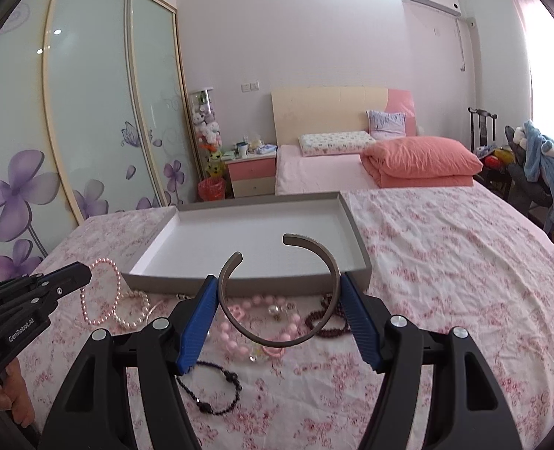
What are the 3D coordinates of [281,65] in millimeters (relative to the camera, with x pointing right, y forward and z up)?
(43, 1805, 1539)

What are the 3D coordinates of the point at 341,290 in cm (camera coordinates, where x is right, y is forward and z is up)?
(3.4, 11.3, -3.4)

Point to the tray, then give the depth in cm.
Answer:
(244,284), 24.0 cm

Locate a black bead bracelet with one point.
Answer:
(214,389)

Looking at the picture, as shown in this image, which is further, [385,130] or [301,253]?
[385,130]

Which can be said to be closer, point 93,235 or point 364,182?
point 93,235

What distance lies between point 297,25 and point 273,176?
1580 millimetres

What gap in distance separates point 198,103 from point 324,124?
1234 mm

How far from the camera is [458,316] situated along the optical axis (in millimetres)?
174

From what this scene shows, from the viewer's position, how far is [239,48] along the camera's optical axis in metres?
1.712

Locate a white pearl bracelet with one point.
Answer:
(133,314)

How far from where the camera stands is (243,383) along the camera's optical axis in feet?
0.539

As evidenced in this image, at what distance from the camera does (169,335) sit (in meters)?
0.066

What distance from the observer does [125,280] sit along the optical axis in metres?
0.265

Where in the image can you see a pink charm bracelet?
(225, 336)

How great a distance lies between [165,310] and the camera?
0.804 ft

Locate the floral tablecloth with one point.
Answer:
(446, 275)

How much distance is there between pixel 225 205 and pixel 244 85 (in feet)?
6.601

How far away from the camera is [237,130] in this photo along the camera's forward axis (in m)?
2.159

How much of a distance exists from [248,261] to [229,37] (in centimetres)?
235.6

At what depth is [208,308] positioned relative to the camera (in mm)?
96

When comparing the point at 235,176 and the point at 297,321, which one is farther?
the point at 235,176

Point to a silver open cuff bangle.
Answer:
(280, 294)
